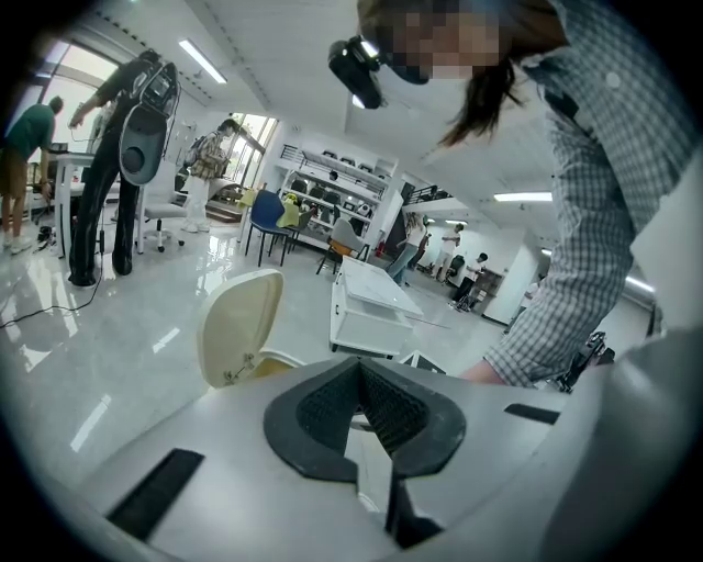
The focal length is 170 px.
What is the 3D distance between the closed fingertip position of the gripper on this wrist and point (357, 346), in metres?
0.958

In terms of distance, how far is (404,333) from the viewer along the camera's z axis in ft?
3.391

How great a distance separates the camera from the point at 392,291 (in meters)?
1.197

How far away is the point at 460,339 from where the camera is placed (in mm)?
2031

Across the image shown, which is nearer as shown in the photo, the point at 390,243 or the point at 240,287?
the point at 240,287

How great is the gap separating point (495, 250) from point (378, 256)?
363.8 cm

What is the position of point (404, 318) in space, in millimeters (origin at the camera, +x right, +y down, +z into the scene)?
(343, 274, 1129)

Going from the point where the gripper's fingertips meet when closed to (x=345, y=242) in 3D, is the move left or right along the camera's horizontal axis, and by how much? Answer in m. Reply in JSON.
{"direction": "left", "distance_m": 0.125}

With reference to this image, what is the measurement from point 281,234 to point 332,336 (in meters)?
1.323

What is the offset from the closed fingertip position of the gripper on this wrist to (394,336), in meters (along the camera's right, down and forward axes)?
(0.243, 0.312, 0.920)

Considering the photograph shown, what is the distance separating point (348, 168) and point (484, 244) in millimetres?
4648

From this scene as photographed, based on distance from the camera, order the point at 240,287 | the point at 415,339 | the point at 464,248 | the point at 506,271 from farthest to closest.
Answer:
the point at 464,248
the point at 506,271
the point at 415,339
the point at 240,287

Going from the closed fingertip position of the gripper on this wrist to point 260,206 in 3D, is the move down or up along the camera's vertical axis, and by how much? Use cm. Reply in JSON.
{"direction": "up", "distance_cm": 91.5}

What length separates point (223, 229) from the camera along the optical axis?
2323 mm

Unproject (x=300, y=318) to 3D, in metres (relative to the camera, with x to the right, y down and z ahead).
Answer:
(-0.416, 0.290, 1.189)

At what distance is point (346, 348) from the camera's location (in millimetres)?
1078

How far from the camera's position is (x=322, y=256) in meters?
3.166

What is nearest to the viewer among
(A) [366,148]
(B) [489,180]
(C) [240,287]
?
(C) [240,287]

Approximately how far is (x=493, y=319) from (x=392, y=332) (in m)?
5.088

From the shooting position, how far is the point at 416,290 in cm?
378.5

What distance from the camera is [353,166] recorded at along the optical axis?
282.5 centimetres

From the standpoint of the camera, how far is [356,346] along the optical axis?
0.994 metres

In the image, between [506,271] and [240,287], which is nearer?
[240,287]

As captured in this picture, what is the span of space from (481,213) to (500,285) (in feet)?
6.810

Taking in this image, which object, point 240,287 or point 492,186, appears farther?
point 492,186

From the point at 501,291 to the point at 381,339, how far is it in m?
4.795

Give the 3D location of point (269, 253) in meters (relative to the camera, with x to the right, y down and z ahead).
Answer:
(-1.164, -0.367, 2.077)
